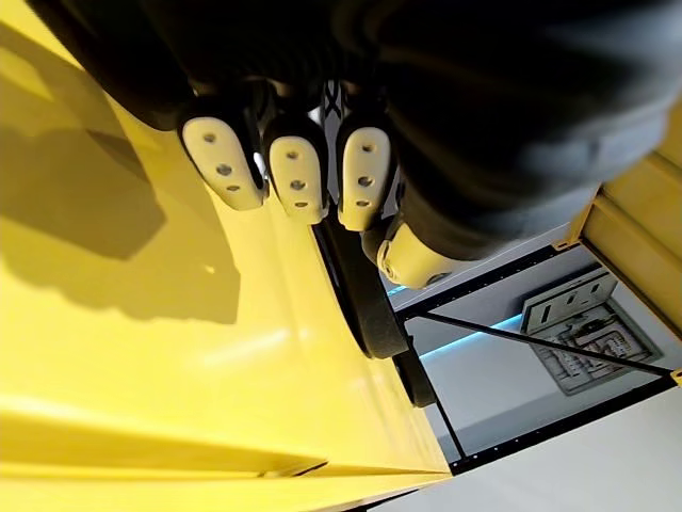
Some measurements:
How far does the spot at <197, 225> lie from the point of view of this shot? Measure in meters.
Around 0.120 m
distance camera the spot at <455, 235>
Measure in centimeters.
Around 7.0 cm
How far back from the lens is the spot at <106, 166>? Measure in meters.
Around 0.089 m
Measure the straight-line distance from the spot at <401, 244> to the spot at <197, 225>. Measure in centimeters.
Around 7.9 cm
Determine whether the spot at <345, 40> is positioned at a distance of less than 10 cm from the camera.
Yes
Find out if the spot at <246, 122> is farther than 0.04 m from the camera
Yes
